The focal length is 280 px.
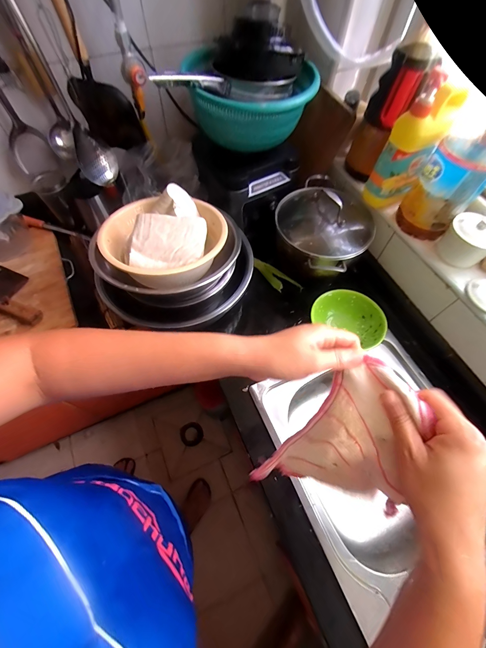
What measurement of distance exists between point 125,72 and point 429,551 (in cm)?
90.3

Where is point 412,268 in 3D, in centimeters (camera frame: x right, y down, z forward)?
(39.5, -13.0, 65.3)

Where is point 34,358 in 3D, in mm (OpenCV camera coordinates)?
(-186, 30, 249)

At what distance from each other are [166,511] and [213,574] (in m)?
0.891

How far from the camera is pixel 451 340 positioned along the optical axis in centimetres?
61.6

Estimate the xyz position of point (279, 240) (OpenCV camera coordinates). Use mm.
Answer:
(91, -206, 692)

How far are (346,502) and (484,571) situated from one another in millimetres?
791

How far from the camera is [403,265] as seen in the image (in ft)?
2.182

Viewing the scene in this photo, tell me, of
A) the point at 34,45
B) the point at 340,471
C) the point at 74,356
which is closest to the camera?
the point at 74,356

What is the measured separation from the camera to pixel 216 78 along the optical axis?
0.559m

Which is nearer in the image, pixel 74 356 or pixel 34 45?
pixel 74 356

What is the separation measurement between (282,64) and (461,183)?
1.387 ft

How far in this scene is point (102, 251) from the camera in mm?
539

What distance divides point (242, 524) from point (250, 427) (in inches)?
32.36

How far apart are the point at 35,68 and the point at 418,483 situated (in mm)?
992

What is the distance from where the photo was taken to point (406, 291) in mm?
671

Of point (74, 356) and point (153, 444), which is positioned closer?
point (74, 356)

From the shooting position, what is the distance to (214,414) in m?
1.363

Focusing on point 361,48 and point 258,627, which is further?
point 258,627

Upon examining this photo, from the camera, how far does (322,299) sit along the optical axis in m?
0.689

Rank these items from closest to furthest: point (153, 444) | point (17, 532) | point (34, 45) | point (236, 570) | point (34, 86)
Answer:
point (17, 532), point (34, 45), point (34, 86), point (236, 570), point (153, 444)

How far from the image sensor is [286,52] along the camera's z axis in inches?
21.78

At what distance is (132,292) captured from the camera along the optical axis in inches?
20.22
